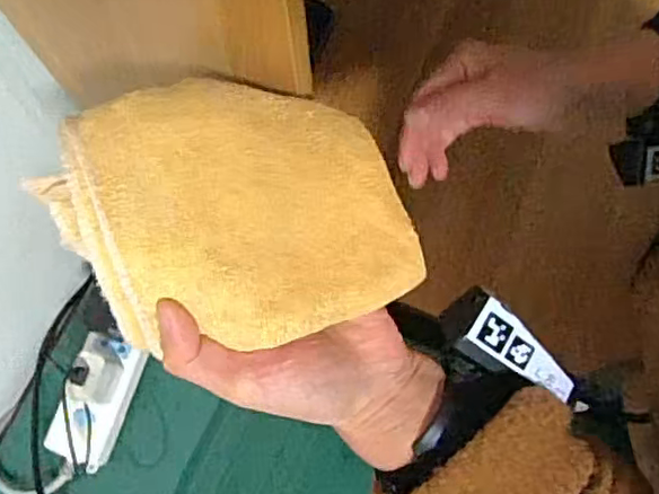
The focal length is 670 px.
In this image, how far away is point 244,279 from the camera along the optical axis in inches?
10.88

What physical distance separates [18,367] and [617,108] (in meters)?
0.560

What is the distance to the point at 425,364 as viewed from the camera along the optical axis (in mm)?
322

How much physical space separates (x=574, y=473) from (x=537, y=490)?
0.020m

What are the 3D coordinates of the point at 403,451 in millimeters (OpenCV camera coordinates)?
(34, 94, 308)

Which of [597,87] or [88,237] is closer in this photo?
[88,237]

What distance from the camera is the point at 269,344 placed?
0.281 m

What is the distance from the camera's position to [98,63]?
0.411 m

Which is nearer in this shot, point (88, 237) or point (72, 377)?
point (88, 237)

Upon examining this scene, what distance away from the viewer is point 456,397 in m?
0.314

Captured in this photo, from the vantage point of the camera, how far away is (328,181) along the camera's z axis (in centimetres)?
30.3

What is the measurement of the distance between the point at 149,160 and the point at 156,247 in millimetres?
36

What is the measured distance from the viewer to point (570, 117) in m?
0.418

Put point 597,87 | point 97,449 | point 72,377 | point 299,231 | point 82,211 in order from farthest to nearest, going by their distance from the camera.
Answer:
point 97,449, point 72,377, point 597,87, point 299,231, point 82,211

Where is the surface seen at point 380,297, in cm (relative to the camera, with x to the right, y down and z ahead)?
(2.3, 2.2, 30.0)

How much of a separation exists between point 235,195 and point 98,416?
1.260ft

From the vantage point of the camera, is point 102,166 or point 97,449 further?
point 97,449

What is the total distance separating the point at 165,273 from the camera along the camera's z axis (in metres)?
0.270

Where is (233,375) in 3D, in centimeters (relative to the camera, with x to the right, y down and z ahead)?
(-4.0, 5.3, 27.8)

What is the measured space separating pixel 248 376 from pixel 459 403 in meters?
0.102

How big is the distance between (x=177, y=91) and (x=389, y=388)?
0.531ft

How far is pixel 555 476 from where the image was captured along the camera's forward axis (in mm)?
291

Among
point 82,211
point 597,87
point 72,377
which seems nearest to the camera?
point 82,211
